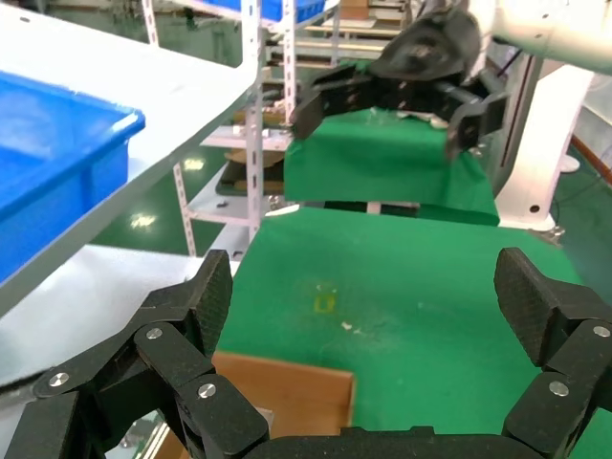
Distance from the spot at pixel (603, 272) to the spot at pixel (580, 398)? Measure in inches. 109
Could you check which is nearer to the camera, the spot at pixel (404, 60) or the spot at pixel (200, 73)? spot at pixel (404, 60)
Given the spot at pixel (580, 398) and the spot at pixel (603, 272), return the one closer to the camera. spot at pixel (580, 398)
